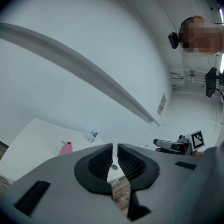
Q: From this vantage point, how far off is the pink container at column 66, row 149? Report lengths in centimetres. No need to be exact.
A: 30
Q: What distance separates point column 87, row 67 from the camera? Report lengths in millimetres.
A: 650
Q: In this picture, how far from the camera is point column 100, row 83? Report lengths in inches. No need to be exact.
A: 31
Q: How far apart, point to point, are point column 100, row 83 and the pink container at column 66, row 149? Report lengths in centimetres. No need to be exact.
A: 74
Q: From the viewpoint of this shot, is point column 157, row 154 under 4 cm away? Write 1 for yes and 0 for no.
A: 0
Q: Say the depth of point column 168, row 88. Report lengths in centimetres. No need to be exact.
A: 167
